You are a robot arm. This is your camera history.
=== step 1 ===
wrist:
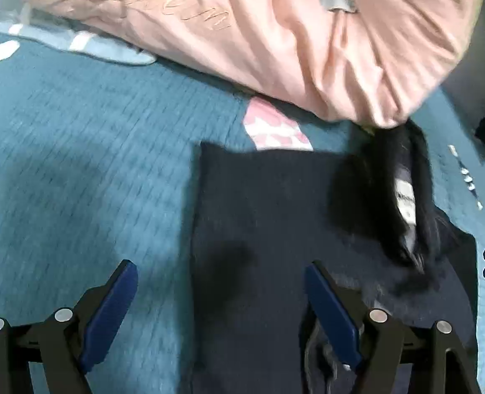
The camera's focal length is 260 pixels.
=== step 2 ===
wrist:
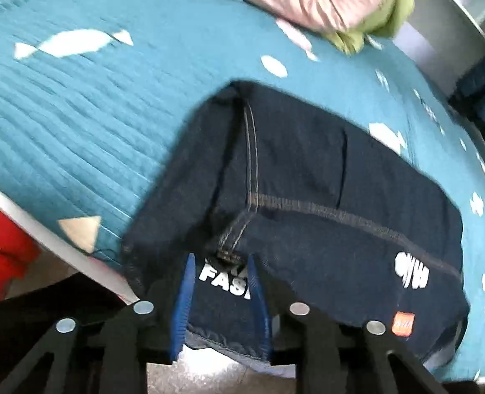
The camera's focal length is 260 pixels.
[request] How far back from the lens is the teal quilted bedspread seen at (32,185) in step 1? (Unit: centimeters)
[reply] 13.1 cm
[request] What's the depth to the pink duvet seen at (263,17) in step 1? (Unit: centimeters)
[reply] 15.8 cm
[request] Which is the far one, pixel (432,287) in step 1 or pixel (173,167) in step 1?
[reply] pixel (432,287) in step 1
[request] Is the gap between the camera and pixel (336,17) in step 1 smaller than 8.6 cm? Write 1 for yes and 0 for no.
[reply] 0
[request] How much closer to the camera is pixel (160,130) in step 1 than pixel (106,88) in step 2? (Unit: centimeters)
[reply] 4.5 cm
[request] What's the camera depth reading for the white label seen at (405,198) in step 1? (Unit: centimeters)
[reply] 24.4 cm
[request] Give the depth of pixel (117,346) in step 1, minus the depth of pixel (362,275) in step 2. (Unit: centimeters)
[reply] -9.7 cm
